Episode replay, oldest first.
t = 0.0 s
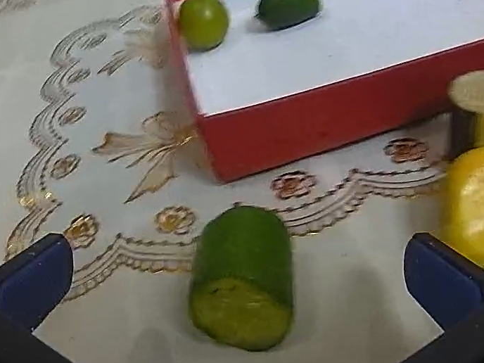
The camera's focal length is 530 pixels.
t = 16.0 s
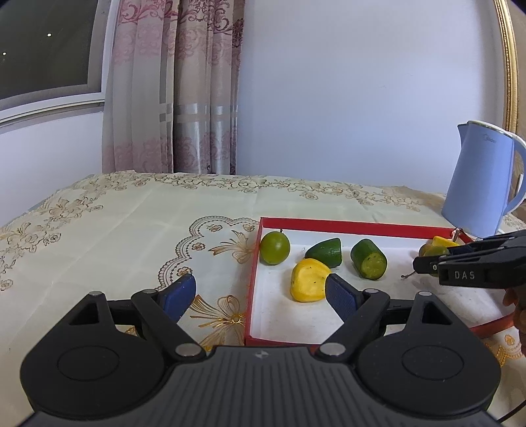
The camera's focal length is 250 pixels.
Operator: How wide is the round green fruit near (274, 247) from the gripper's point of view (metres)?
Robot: around 0.034 meters
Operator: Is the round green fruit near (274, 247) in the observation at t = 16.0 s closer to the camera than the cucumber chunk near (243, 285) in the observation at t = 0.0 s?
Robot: no
